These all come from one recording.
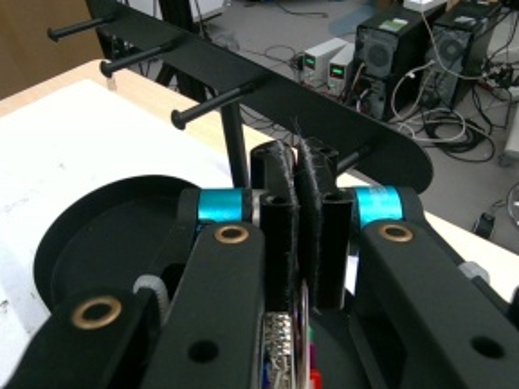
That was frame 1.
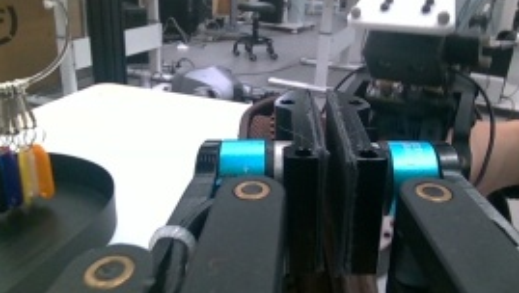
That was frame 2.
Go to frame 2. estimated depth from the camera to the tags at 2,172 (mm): 311
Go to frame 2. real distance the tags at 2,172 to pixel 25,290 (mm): 104
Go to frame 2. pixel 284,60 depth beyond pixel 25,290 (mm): 3073
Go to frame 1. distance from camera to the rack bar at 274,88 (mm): 173
